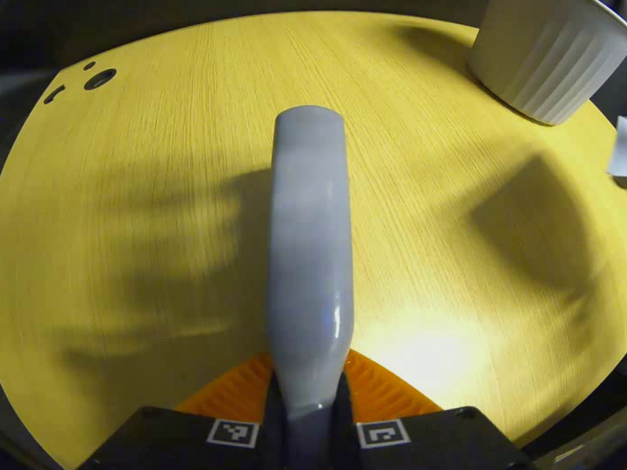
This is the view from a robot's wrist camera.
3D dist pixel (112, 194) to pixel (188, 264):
9.8 cm.
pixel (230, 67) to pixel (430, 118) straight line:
21.2 cm.
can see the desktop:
Yes.
